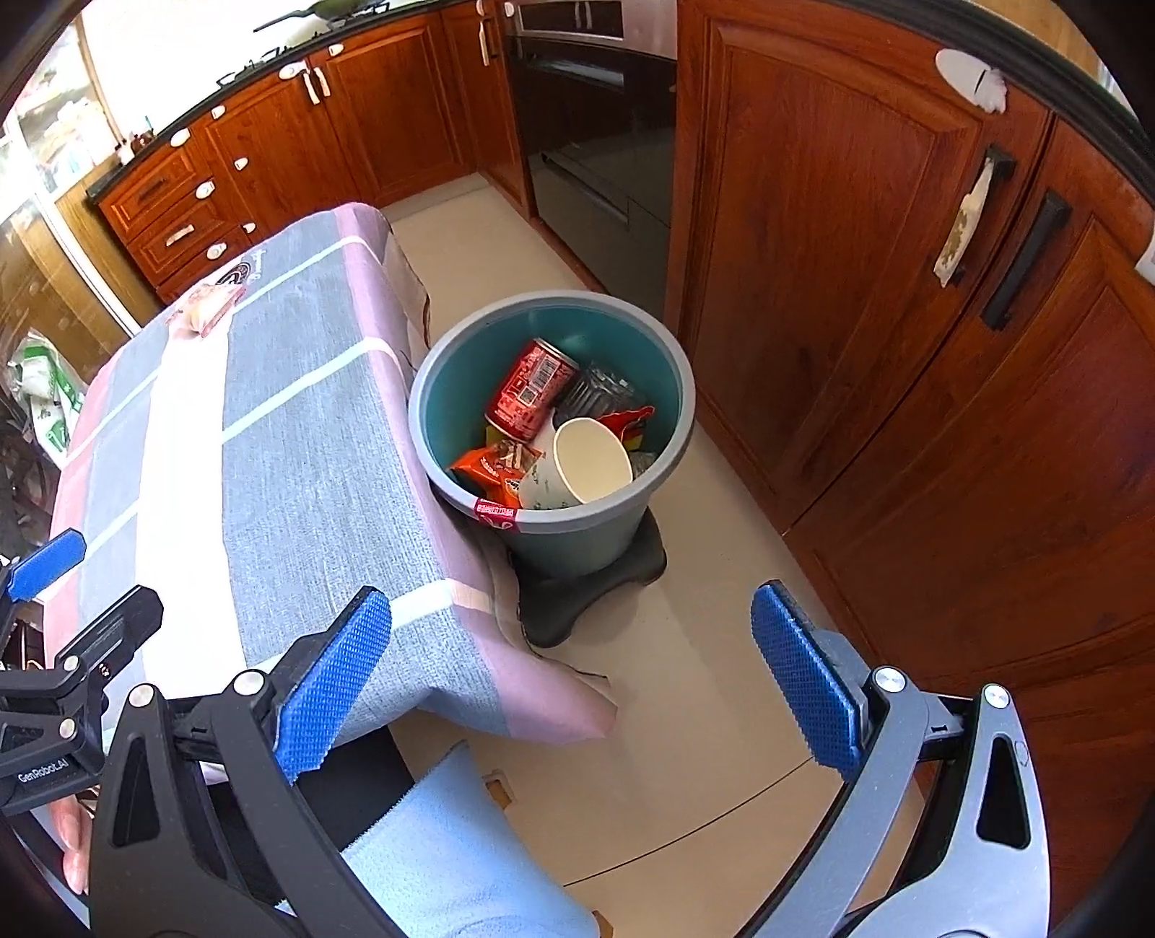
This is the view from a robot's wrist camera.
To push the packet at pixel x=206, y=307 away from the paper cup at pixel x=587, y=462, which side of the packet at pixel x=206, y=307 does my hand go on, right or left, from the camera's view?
right
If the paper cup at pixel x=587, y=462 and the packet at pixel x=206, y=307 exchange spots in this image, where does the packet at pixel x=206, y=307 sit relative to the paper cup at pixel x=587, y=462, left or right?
right
